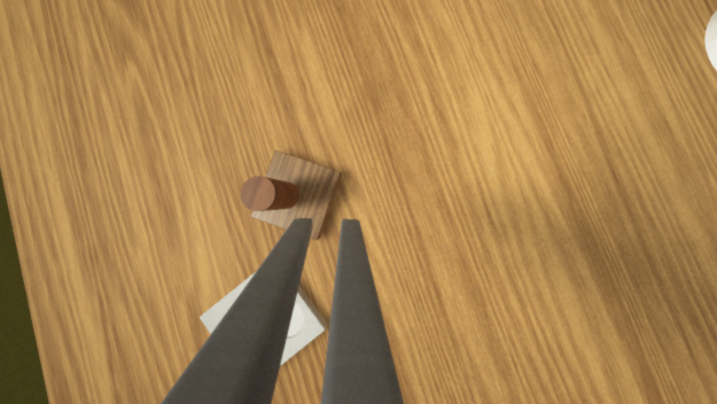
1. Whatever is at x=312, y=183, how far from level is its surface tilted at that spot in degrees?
0 deg.
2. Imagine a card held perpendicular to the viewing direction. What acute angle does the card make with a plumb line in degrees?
86 deg.
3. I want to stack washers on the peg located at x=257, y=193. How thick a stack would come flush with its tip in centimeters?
5.6 centimeters.
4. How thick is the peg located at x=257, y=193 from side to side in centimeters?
2.3 centimeters.
